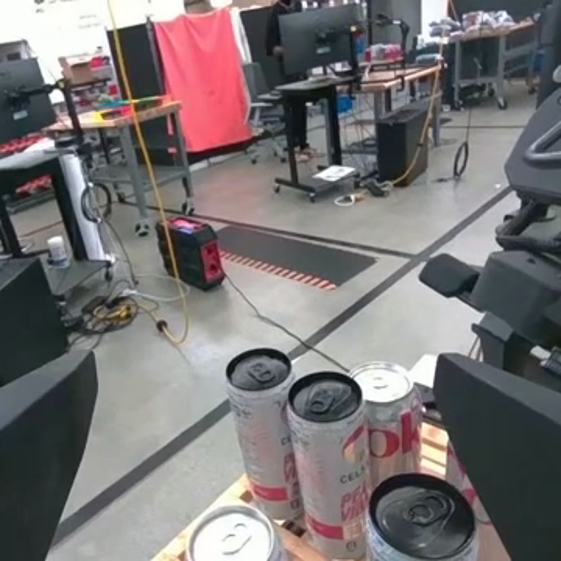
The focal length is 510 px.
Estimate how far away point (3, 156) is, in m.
3.182
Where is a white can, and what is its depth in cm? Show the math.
Pixel: (326, 395)
Endpoints: (298, 469), (364, 463)
Size in pixels = √((364 - 298)² + (469 - 463)²) = 66 px
True size ≈ 4.9 cm
Depth = focal length · true size / size in pixels = 510 · 4.9 / 66 = 37.9 cm
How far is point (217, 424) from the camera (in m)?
2.106
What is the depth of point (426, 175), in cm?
445.0
